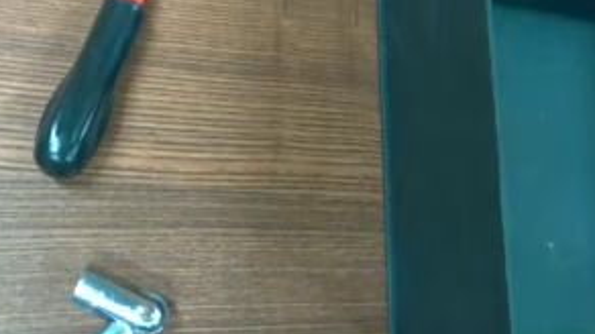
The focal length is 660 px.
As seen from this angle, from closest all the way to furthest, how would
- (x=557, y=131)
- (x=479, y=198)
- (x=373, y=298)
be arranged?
(x=479, y=198), (x=373, y=298), (x=557, y=131)

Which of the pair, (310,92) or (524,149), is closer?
(310,92)

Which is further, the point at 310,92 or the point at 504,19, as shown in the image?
the point at 504,19

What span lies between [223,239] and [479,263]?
0.102 meters

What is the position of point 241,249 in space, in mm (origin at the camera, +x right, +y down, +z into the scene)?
(-23, 34, 268)

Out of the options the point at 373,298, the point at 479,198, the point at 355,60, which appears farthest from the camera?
the point at 355,60

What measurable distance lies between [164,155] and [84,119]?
3.7cm

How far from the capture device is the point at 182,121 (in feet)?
0.899

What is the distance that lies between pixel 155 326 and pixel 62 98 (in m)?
0.090

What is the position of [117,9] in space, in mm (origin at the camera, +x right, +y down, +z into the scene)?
(-70, -61, 259)

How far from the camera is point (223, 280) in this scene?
0.263 meters

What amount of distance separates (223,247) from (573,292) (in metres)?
0.172

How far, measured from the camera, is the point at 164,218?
0.857 ft

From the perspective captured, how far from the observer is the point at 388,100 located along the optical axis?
0.304 m

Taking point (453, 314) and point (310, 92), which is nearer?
point (453, 314)

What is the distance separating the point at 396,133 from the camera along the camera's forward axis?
0.294 m

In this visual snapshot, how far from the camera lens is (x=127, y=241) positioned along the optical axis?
0.254 meters

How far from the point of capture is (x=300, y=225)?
0.917 feet

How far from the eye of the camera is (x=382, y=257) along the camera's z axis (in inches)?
11.33

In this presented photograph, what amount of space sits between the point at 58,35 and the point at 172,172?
0.071 m

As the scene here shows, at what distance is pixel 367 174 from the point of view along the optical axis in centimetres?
29.6

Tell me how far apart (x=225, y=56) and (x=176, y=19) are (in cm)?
2.6

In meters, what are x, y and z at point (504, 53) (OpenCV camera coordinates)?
(0.104, -0.056, 0.335)
